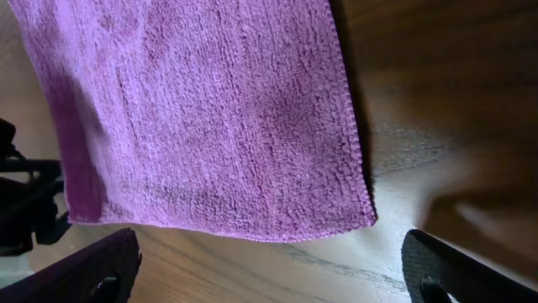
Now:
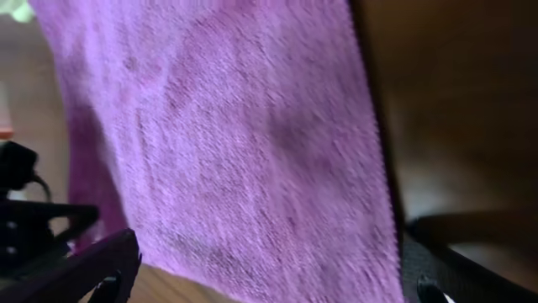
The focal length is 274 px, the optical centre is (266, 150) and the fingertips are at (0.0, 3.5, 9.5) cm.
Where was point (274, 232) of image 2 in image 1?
[253, 160]
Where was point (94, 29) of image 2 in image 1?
out of view
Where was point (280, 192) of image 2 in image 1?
[256, 120]
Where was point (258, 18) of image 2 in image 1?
out of view
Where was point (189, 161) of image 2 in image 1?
[170, 109]
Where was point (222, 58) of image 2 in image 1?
[195, 0]
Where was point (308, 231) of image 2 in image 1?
[284, 152]
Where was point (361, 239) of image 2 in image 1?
[330, 146]
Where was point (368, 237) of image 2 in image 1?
[335, 144]
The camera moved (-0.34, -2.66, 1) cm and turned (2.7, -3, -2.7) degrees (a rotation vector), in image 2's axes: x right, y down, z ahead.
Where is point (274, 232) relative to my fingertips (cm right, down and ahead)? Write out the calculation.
Same point in image 1: (253, 160)
Lens distortion: small
Without the rotation = (253, 160) rotated by (-2.7, 3, 2.7) degrees = (267, 173)
Parallax in y = 173 - 232 = -59 px
Pixels from centre = 173 - 150 = 23 px
Depth = (focal length * move down - pixels from centre * move ahead) / parallax = (274 * (-2.66) - 23 * 1) / (-59) = (-728.84 - 23) / (-59) = -751.84 / (-59) = 12.7 cm
Right of the camera = (x - centre x) * depth / focal length = (274 - 266) * 12.7 / 274 = 0.4 cm
Down from the camera = (y - centre y) * depth / focal length = (232 - 150) * 12.7 / 274 = 3.8 cm
Offset = (right, down, depth) - fingertips = (0.4, 3.8, 12.7) - (0.0, 3.5, 9.5) = (0.4, 0.3, 3.2) cm
If I closed now, would that point be between the fingertips? no
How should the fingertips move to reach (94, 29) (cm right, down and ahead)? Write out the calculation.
Same point in image 1: out of view, so can't triangulate
Depth by eye: about 23.1 cm
Right of the camera: about -14.7 cm
Down from the camera: about -10.3 cm
Offset = (right, down, depth) - fingertips = (-14.7, -10.3, 23.1) - (0.0, 3.5, 9.5) = (-14.7, -13.8, 13.6) cm
If I closed now, would that point be between the fingertips? no
